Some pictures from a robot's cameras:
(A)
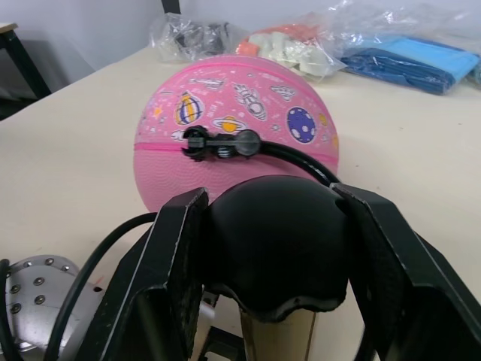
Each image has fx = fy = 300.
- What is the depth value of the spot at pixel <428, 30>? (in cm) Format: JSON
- {"estimate_cm": 52.8}
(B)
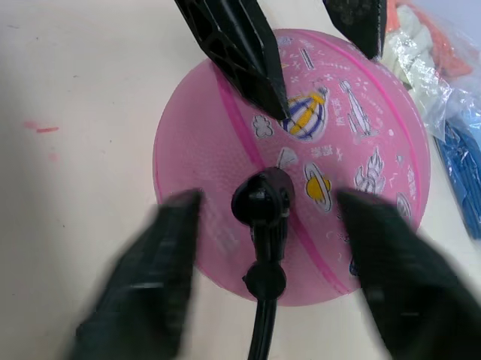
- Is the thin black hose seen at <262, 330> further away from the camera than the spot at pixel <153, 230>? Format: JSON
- {"estimate": true}
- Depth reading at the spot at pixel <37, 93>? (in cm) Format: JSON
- {"estimate_cm": 23.6}
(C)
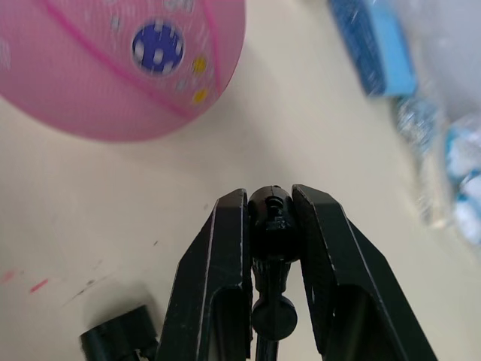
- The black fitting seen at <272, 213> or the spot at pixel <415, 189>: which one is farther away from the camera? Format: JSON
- {"estimate": "spot at pixel <415, 189>"}
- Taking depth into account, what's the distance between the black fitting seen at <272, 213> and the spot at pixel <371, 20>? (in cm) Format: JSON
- {"estimate_cm": 46.7}
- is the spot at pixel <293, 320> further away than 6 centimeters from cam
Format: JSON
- {"estimate": true}
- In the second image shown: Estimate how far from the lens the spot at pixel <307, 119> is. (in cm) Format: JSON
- {"estimate_cm": 11.3}
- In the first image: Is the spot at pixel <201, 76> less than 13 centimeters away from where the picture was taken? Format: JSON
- {"estimate": false}
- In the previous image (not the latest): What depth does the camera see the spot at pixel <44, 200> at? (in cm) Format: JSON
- {"estimate_cm": 21.1}
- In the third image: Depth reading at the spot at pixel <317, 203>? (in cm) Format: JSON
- {"estimate_cm": 8.2}
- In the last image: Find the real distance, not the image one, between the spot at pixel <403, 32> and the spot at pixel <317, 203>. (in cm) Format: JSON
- {"estimate_cm": 52.7}
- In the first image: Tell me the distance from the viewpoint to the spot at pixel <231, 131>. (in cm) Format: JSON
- {"estimate_cm": 18.1}
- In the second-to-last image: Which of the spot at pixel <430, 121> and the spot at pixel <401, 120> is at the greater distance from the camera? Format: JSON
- {"estimate": "spot at pixel <430, 121>"}
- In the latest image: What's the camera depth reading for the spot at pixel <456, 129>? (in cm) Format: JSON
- {"estimate_cm": 49.7}
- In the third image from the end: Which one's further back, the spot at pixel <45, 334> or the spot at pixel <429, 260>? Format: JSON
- {"estimate": "spot at pixel <45, 334>"}
